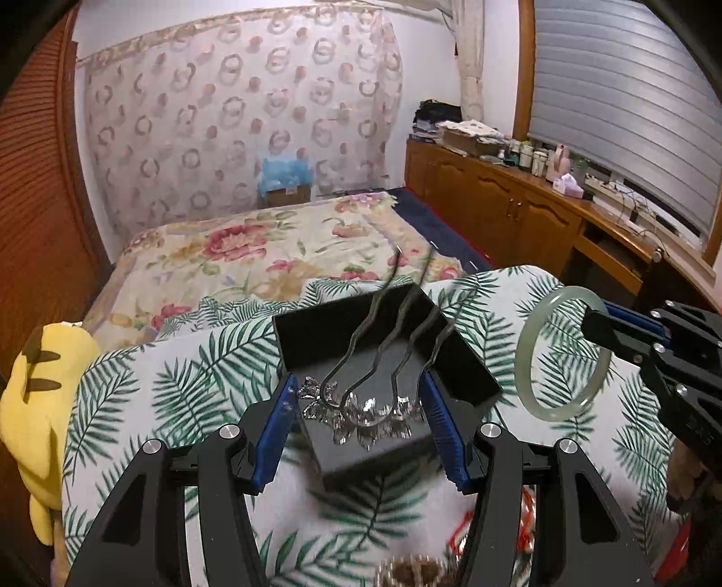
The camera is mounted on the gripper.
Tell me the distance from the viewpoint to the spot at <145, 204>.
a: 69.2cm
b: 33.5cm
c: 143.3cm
c: 143.3cm

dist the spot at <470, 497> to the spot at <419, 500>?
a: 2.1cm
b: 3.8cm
b: 3.8cm

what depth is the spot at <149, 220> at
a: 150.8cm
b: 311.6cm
a: 150.8cm

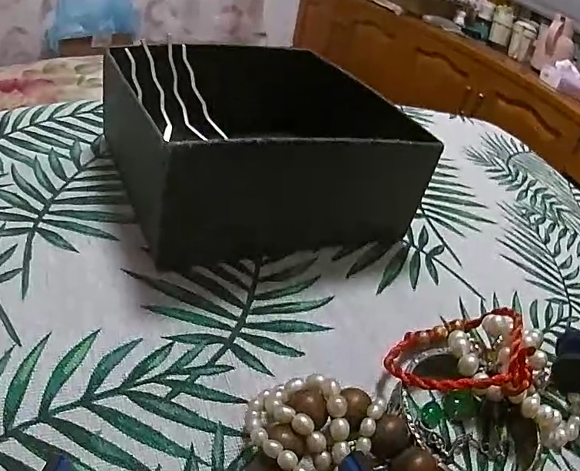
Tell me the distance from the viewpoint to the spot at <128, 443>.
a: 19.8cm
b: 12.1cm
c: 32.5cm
b: 12.1cm

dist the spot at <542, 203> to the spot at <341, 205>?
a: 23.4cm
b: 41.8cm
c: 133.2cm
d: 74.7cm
a: 23.4cm

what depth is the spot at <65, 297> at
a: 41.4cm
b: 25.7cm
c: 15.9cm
c: 15.9cm

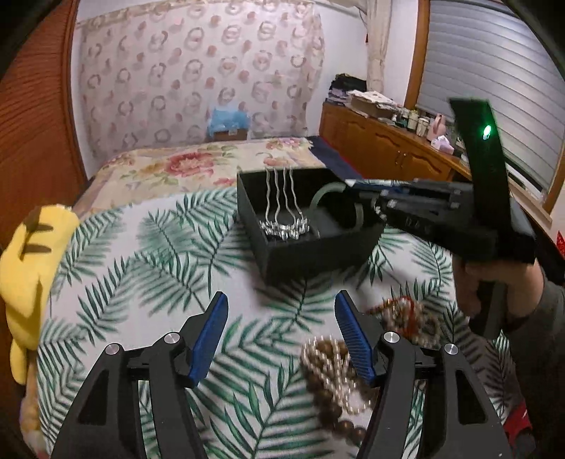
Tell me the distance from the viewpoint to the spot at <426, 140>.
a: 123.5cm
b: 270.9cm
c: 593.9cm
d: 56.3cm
a: 123.5cm

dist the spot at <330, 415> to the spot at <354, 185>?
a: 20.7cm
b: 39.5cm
a: 20.7cm

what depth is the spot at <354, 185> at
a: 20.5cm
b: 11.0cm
a: 20.5cm

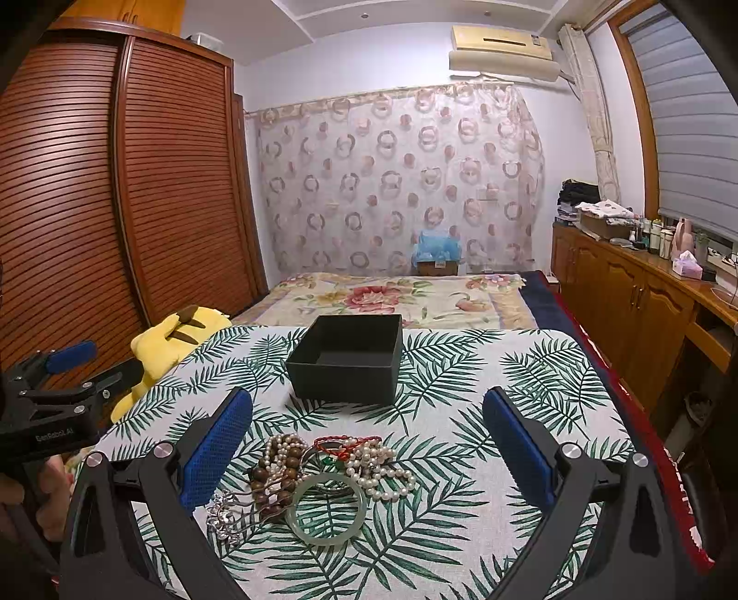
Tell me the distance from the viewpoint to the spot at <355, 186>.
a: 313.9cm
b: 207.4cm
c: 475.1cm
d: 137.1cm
b: 207.4cm

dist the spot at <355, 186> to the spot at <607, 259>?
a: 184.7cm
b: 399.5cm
a: 184.7cm

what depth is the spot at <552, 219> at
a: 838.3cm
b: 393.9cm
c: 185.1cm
c: 185.1cm

